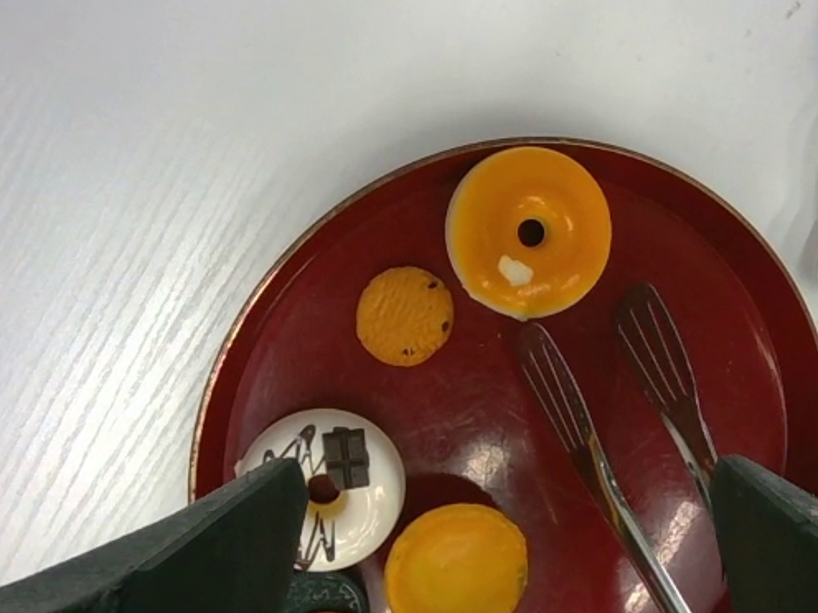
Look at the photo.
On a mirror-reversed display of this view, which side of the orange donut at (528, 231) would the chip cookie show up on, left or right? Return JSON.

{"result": "right"}

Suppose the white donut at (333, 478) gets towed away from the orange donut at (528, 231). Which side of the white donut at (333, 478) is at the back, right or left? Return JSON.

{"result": "right"}

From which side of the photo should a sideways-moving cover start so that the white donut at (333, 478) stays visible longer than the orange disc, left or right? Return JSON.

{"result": "right"}

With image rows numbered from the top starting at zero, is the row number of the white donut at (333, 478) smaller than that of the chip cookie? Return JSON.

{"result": "no"}

